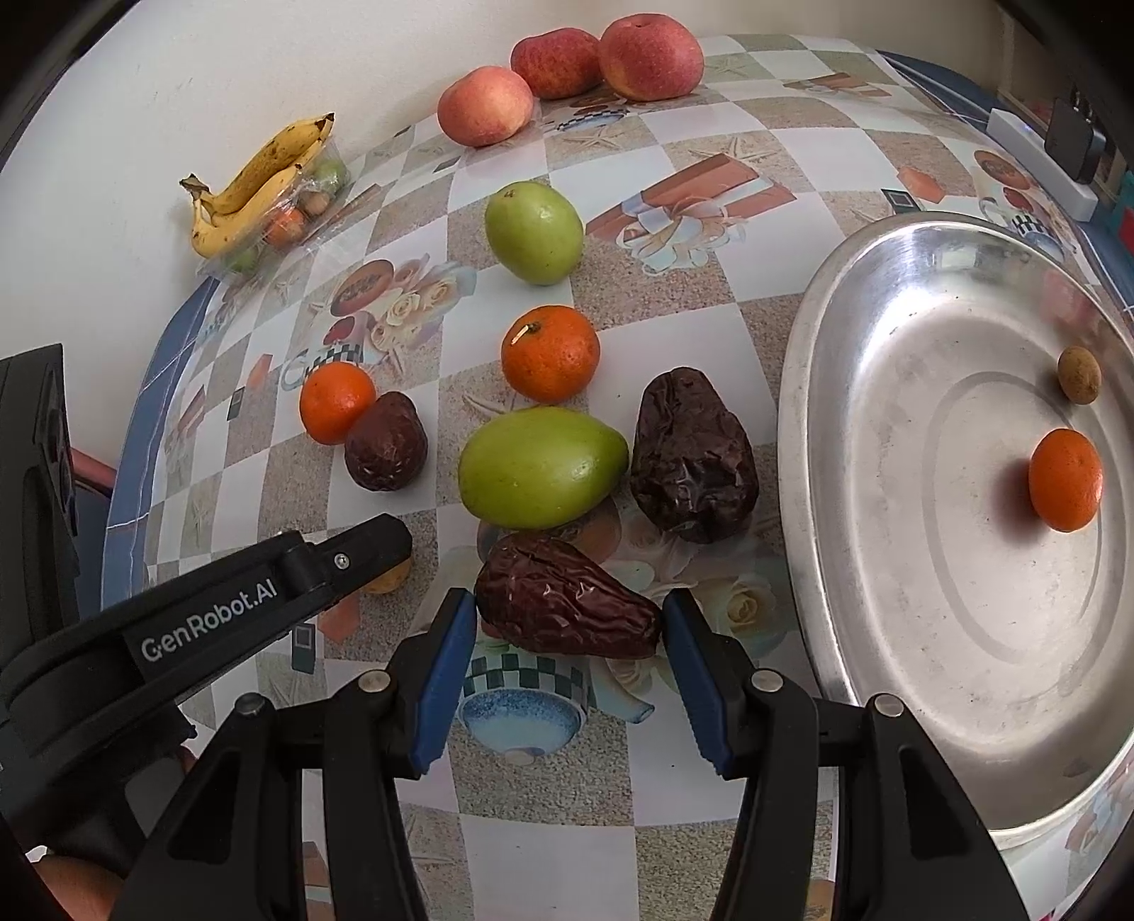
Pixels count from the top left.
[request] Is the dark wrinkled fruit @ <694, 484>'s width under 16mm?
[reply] No
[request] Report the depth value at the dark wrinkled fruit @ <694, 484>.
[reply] About 110mm
